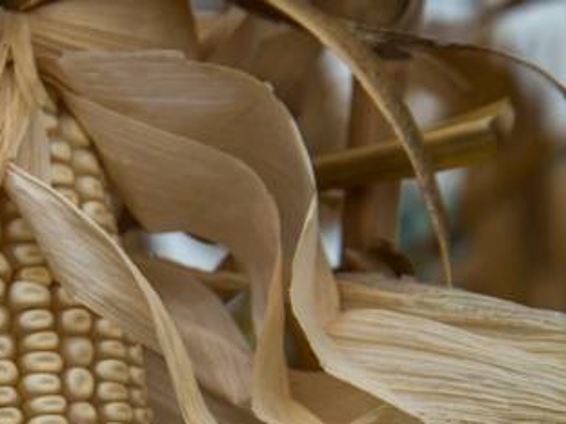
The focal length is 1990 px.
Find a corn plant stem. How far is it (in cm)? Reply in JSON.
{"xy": [437, 144], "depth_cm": 54.6}
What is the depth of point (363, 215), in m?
0.561
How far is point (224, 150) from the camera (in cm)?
52.2
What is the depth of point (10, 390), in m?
0.471
